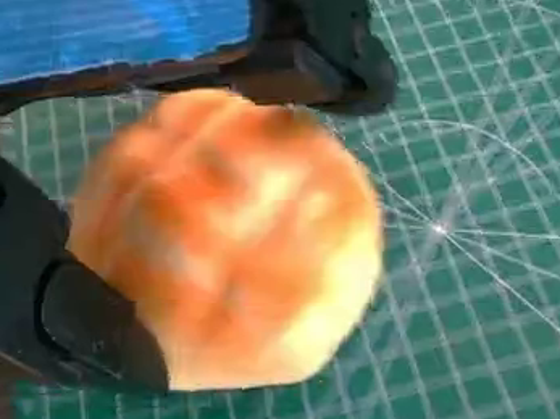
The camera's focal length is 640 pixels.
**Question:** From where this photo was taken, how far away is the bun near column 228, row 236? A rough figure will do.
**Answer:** 12 centimeters.

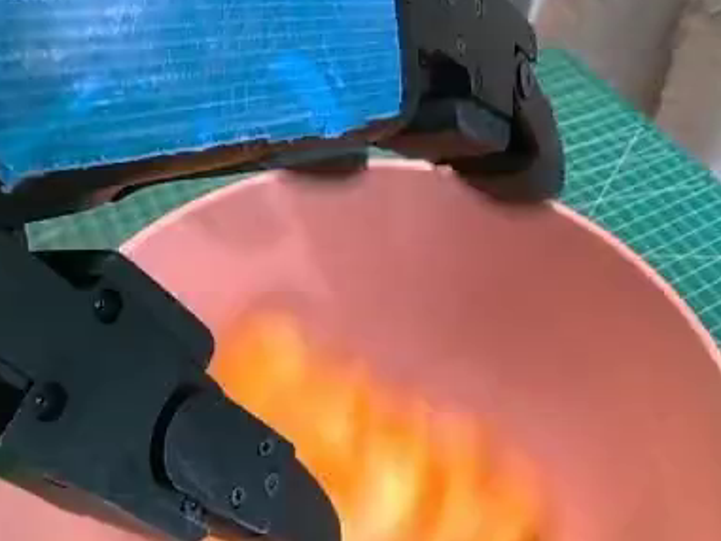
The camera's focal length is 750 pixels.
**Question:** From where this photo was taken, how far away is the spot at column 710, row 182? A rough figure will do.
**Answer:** 39 centimeters.

